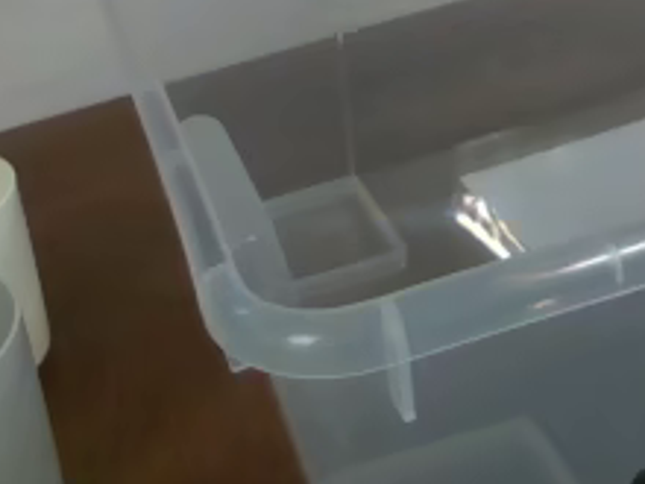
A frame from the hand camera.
Input: Checking: how far is the point at (423,426) from my camera right now, in cm? Tell me briefly.
Output: It's about 20.5 cm away.
Input: What is the distance between the camera and the point at (323,118), in cm? Tell me briefly.
Output: 43.9 cm.
Input: Looking at this photo, is the point at (400,174) or the point at (42,335) farther from where the picture was taken? Tell me briefly.
Output: I think the point at (400,174).
Input: Depth to the point at (118,456), please. I need it in cm. Tell me briefly.
Output: 34.8 cm.
Input: Tell me the distance between the point at (323,118) and the point at (400,174). I need it in cm. Tell me briefly.
Output: My estimate is 5.1 cm.
Input: Which is the more faraway one, the point at (423,60) or the point at (476,356)? Tell me briefly.
Output: The more distant is the point at (423,60).
Input: I want to know how far the point at (42,335) is from the point at (476,356). I need it in cm. Tell me briefly.
Output: Roughly 25.1 cm.
Input: distance from the point at (423,426) to the point at (118,456), in cm? Tell me briefly.
Output: I get 17.7 cm.
